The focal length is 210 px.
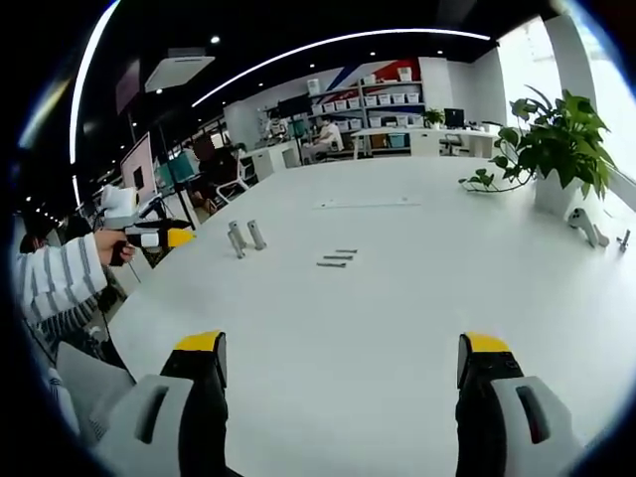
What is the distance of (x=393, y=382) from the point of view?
17.3cm

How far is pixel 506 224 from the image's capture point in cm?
34.8

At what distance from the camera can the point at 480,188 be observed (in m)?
0.516

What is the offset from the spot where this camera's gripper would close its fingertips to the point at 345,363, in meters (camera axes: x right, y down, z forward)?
(0.010, 0.069, 0.078)

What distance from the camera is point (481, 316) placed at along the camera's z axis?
8.07 inches

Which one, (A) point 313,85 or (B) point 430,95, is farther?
(A) point 313,85

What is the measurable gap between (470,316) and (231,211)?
0.783 m

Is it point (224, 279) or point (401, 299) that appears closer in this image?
point (401, 299)

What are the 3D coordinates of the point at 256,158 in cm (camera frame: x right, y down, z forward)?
(-131.1, -148.1, 329.4)

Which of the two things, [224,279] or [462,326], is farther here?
[224,279]

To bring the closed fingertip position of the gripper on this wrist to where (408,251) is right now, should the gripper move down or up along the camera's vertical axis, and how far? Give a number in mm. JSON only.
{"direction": "up", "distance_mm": 47}

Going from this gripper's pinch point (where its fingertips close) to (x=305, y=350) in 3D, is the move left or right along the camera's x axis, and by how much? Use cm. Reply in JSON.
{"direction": "left", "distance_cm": 3.6}

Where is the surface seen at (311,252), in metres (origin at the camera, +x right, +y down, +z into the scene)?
(-0.039, 0.018, 0.396)

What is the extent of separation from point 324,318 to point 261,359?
0.320 feet

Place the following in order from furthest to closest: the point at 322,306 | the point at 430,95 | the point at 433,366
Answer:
the point at 430,95 > the point at 322,306 > the point at 433,366

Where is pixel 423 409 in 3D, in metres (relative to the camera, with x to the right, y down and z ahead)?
(0.086, 0.157, 0.138)

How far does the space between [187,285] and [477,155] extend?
12.047 feet

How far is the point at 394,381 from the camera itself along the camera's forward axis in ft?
0.570

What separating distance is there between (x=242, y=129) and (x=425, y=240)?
6.447 meters

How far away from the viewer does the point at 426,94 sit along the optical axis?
3533 millimetres

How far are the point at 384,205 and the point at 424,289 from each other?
0.296 m

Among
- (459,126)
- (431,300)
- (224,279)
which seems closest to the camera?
(431,300)

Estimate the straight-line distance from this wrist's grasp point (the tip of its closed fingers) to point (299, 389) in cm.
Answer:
11.6

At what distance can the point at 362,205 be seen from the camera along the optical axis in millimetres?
536

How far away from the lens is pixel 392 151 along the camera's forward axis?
4376 millimetres

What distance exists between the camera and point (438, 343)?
0.644ft

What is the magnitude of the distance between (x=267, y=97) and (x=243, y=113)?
2.818ft
